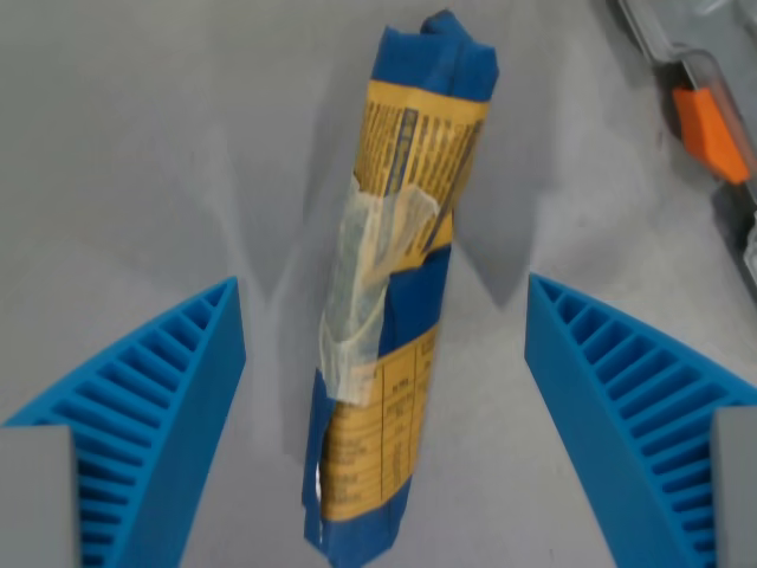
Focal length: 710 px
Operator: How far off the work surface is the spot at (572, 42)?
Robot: 0.000 metres
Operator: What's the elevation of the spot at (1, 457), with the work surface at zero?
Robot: 0.121 metres
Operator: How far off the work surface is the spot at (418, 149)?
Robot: 0.035 metres
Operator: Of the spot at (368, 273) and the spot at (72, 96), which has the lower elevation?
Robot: the spot at (72, 96)
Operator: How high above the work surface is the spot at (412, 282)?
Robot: 0.023 metres
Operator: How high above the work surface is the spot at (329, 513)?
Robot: 0.035 metres
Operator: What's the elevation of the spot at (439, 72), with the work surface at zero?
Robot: 0.034 metres
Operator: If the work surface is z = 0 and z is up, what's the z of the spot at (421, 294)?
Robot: 0.021 metres
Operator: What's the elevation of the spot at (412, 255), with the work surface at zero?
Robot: 0.024 metres
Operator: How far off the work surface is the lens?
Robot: 0.198 metres
